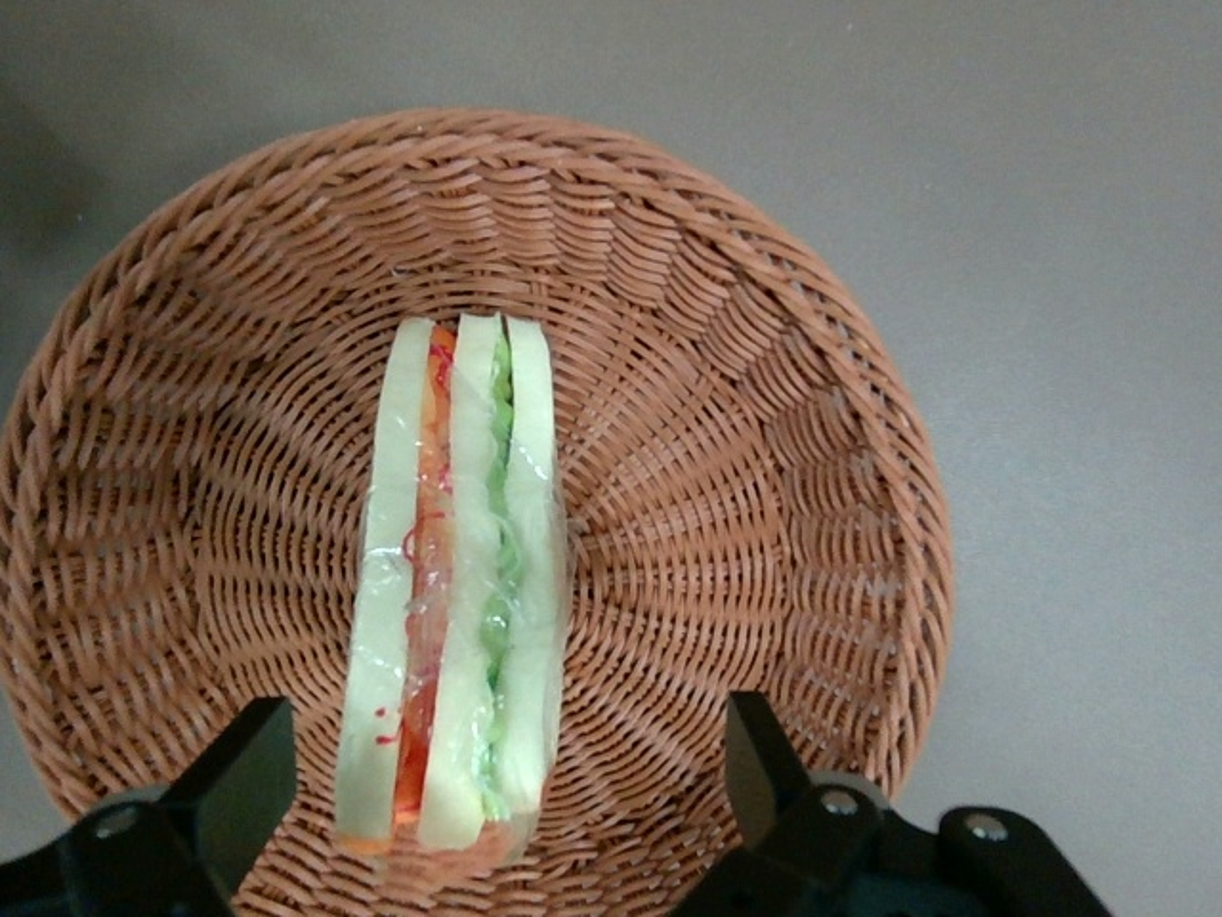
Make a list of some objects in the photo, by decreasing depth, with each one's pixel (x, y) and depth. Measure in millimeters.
1. brown wicker basket: [755, 499]; 259 mm
2. wrapped sandwich: [451, 719]; 173 mm

